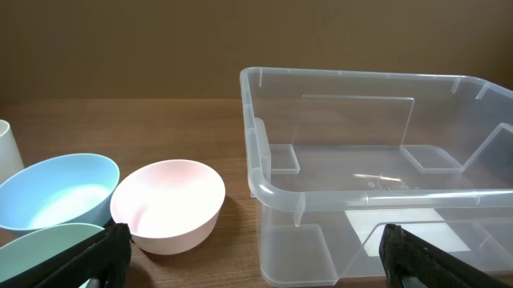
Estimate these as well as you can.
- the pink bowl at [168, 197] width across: 11.3 cm
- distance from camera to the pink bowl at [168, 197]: 33.0 cm
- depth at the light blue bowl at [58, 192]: 32.7 cm
